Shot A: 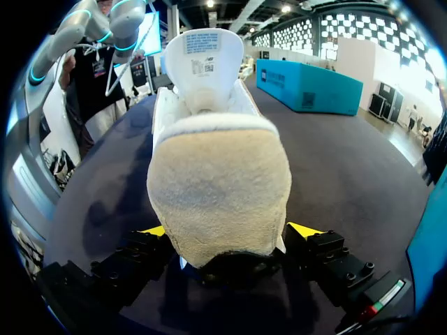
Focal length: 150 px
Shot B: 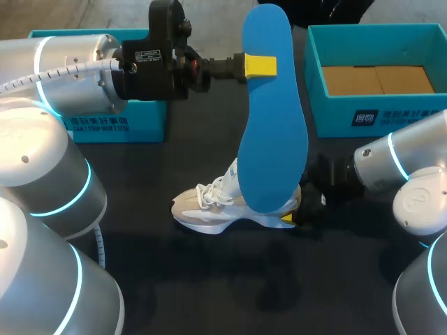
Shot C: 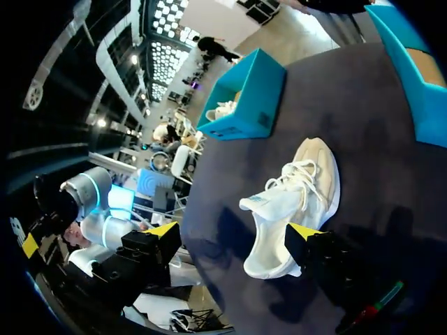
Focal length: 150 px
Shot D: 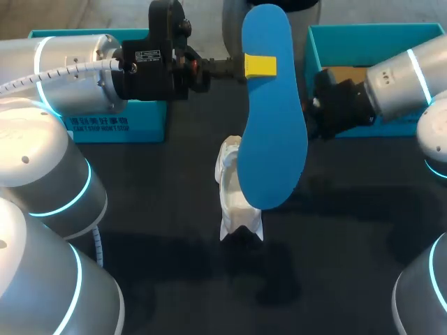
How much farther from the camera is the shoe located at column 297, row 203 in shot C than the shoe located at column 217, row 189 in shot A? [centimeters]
14 cm
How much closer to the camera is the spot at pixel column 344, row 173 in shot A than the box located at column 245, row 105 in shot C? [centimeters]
19 cm
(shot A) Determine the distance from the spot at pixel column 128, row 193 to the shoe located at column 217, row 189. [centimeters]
20 cm
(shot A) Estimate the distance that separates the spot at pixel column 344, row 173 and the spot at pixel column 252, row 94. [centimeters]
44 cm
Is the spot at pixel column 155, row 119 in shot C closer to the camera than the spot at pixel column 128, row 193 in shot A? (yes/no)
no
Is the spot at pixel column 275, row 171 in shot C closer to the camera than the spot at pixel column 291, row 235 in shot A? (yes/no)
no
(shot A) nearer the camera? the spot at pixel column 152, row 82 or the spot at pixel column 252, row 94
the spot at pixel column 252, row 94
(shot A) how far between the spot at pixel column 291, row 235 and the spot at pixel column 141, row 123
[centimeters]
46 cm
